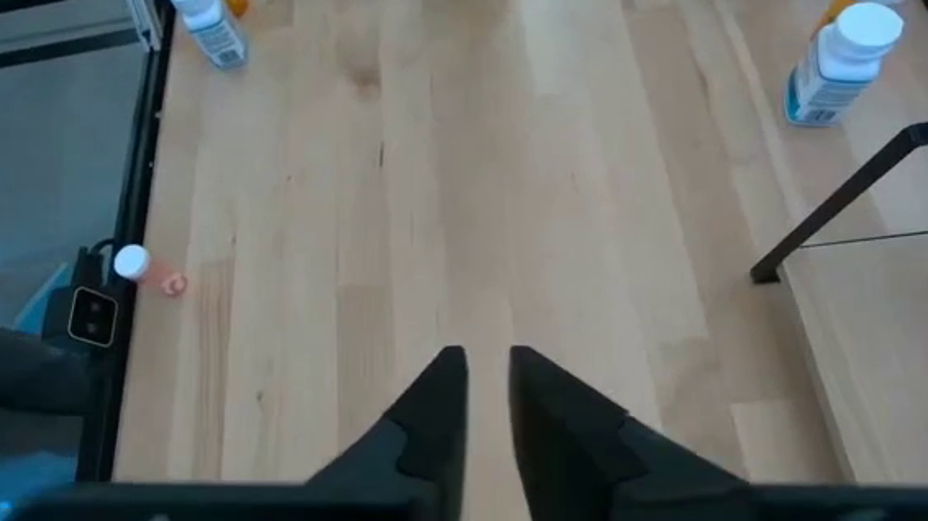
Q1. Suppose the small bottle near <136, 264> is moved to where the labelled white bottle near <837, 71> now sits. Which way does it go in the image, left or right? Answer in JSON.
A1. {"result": "right"}

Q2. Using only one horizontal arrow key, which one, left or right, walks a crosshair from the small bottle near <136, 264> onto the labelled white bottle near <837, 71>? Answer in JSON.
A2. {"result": "right"}

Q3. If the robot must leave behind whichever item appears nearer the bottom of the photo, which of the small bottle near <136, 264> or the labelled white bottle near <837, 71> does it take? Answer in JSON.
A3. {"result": "the labelled white bottle"}

